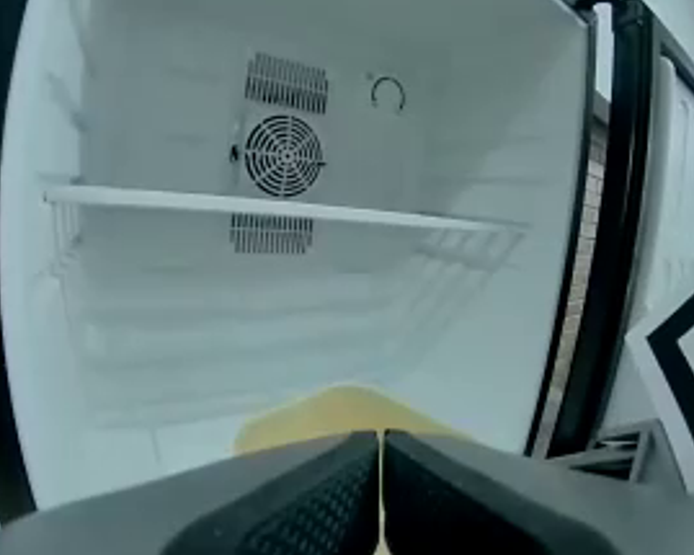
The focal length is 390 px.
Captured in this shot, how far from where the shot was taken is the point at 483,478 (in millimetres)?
81

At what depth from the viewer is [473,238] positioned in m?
0.40

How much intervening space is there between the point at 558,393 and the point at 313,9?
448mm

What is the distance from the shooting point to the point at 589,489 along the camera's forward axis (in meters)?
0.07

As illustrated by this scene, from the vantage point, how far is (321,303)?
0.45 metres

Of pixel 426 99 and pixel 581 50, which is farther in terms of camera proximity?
pixel 426 99

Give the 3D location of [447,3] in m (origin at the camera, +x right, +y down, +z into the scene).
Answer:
(0.084, -0.233, 0.278)

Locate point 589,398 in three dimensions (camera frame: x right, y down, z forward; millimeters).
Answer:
(219, 116, 317)

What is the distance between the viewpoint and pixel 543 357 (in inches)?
13.38

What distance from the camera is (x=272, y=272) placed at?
0.41 meters

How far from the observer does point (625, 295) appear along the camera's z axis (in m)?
0.29

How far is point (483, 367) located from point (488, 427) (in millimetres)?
63

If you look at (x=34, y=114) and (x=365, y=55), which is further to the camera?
(x=365, y=55)

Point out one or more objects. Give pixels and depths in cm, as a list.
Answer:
- fan vent (282, 158): 37.4 cm

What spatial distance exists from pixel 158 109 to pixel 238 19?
0.385 feet

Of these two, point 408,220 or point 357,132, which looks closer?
point 408,220

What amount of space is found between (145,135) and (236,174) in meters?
0.09

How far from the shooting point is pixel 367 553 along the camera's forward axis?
0.343 feet
